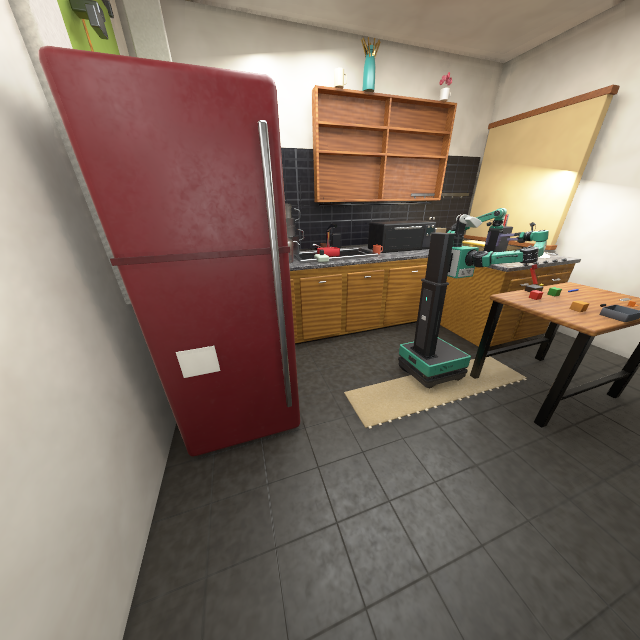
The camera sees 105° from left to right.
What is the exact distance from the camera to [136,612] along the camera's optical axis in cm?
95.0

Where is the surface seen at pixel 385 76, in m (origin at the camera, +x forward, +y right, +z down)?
(2.687, 0.727, -2.701)

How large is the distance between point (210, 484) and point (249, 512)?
296 mm

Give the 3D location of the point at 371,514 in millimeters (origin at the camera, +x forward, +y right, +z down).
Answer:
(1235, 263, 992)

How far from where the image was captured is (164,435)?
60.62 inches

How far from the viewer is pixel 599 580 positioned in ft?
3.308

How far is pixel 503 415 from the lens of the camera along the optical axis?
179.1cm

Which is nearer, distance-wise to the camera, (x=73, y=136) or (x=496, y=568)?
(x=73, y=136)

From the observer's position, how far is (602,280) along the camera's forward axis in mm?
2492

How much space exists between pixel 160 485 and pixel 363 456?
119.2 cm

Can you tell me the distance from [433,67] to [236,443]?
14.226 ft

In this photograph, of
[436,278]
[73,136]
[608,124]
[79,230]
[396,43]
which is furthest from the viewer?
[396,43]

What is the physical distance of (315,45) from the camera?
239.6cm

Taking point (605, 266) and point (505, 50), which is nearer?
point (605, 266)

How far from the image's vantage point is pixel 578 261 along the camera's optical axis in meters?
2.397

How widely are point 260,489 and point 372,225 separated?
2771 mm

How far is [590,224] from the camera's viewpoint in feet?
8.244

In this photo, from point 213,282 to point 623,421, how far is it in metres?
2.867

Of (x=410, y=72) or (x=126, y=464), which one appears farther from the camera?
(x=410, y=72)

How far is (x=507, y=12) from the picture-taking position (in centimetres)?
221.2

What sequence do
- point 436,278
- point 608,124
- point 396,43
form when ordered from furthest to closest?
1. point 396,43
2. point 608,124
3. point 436,278

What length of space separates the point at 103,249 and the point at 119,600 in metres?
1.452

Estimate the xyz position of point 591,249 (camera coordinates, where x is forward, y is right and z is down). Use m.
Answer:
(2.534, 2.840, -0.737)
